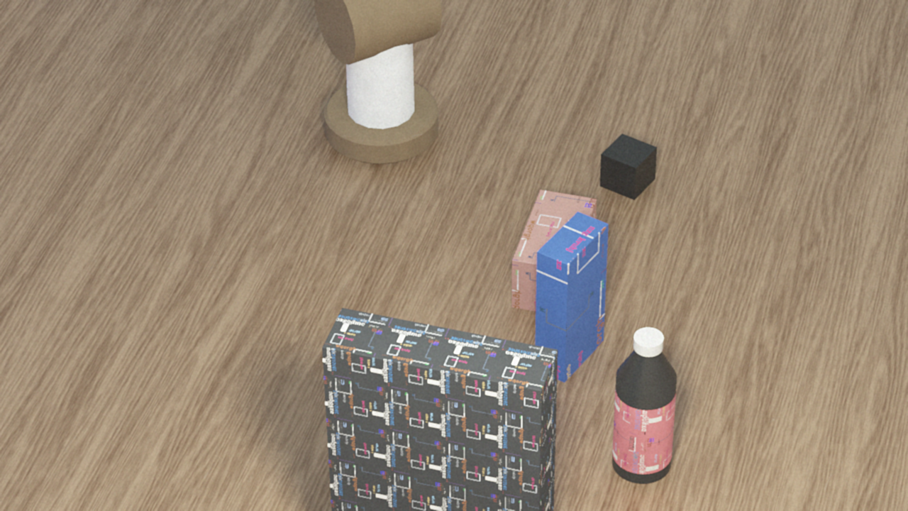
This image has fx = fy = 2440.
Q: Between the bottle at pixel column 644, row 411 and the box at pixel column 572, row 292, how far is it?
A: Roughly 0.6 ft
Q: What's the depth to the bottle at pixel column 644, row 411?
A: Roughly 8.2 ft
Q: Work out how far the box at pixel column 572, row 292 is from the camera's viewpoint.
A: Roughly 8.6 ft
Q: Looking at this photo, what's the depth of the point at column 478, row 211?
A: Roughly 9.6 ft
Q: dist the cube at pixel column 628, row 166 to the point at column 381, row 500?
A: Roughly 2.3 ft
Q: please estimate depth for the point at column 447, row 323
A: Roughly 9.1 ft
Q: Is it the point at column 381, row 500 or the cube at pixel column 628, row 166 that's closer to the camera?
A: The point at column 381, row 500
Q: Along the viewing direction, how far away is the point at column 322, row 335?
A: Roughly 9.0 ft
